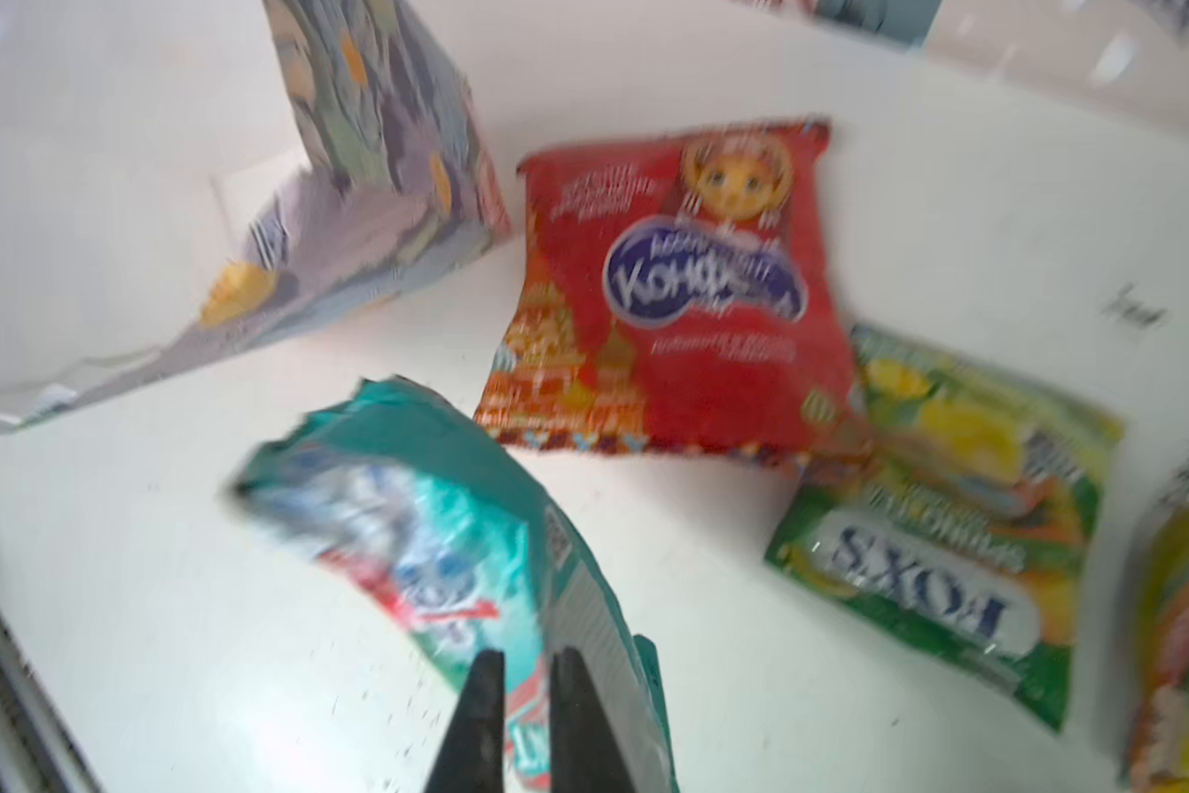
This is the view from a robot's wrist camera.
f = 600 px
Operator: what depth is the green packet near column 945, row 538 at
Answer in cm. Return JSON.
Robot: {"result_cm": 29.3}
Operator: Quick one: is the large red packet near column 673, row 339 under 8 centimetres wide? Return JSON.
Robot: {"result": false}
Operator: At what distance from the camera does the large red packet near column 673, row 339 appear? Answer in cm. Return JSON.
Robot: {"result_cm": 34.0}
